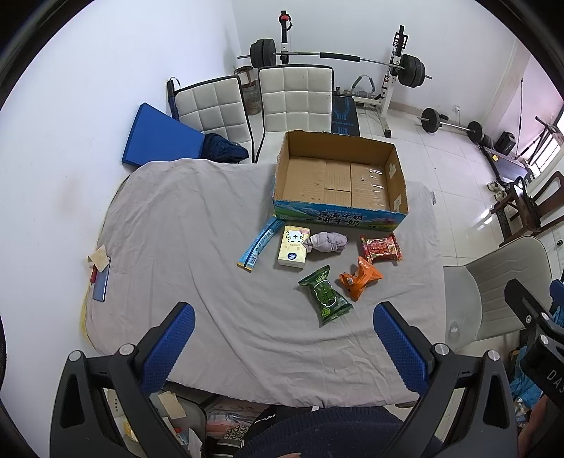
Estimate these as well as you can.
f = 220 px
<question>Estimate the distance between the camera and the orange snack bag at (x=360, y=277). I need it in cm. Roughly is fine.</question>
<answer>46 cm</answer>
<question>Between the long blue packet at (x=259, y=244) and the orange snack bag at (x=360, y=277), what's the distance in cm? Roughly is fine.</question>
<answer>25 cm</answer>
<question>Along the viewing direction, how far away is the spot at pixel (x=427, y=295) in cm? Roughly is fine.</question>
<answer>45 cm</answer>
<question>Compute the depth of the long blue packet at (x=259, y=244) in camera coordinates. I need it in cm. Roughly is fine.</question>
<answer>52 cm</answer>
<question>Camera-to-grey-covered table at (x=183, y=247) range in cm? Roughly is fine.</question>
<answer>53 cm</answer>
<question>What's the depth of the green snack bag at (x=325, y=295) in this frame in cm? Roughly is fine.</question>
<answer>45 cm</answer>
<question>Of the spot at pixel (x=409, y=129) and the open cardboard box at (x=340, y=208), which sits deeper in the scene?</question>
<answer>the spot at pixel (x=409, y=129)</answer>
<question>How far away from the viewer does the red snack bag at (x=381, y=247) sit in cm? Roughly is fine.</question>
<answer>50 cm</answer>
